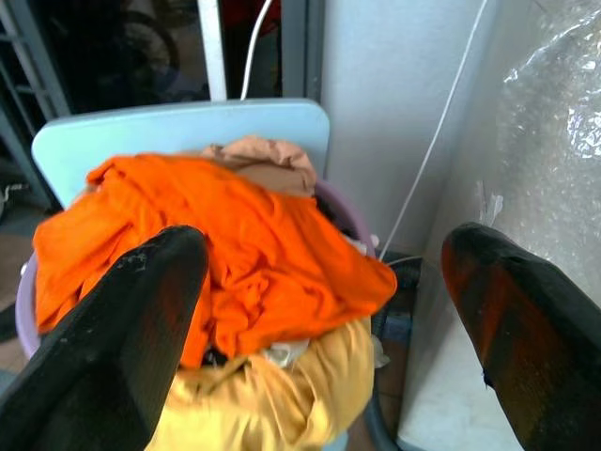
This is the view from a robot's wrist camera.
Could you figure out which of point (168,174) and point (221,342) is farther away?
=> point (168,174)
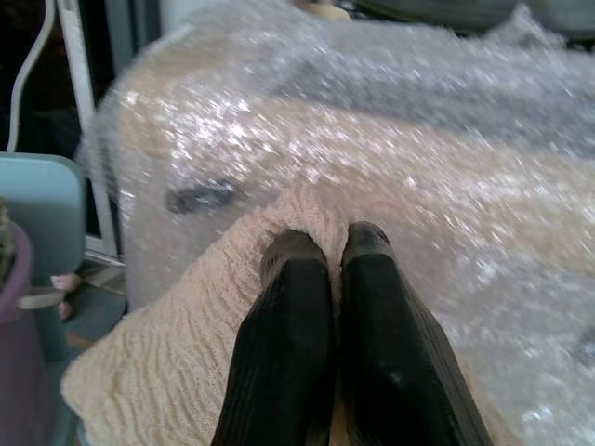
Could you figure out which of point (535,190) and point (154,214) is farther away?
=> point (154,214)
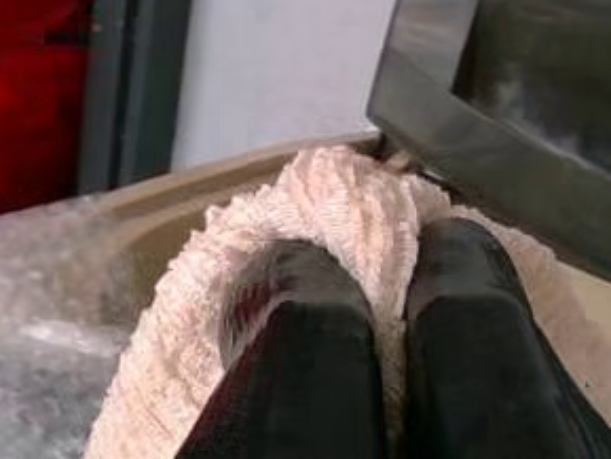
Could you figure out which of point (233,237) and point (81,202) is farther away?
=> point (81,202)
